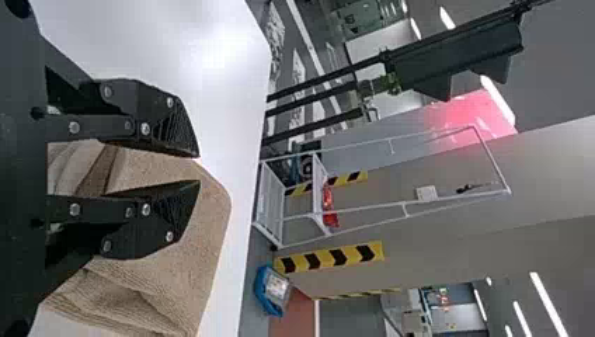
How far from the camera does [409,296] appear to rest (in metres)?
6.516

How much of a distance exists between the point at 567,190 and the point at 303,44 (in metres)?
4.321

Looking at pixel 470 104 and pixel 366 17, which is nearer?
pixel 470 104

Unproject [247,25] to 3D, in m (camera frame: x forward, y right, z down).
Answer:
(0.723, -0.130, -0.337)

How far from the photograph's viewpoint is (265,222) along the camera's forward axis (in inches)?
83.80

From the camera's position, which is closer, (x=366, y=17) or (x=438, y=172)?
(x=438, y=172)

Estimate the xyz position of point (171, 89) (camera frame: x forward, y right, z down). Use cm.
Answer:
(41.3, -17.7, -10.6)

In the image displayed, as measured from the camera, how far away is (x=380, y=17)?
9916 mm

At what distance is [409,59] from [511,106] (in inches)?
135.33

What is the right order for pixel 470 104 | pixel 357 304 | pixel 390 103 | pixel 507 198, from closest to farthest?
pixel 507 198 < pixel 470 104 < pixel 357 304 < pixel 390 103

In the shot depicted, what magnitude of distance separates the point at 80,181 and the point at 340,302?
379.9 cm

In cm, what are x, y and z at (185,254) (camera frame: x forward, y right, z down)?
(30.0, -11.5, 8.6)

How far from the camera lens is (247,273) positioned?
1.919 metres

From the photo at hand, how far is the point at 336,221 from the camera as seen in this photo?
204.5cm

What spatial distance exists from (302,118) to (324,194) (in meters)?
1.931

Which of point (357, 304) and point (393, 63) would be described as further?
point (357, 304)

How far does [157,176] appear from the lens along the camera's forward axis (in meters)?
0.300

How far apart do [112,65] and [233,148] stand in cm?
22.5

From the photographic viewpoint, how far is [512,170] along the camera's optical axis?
1.933m

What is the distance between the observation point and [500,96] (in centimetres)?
467.6

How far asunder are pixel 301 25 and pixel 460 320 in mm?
10737

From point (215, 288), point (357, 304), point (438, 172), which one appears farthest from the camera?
point (357, 304)

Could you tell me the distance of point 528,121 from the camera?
4.015 metres
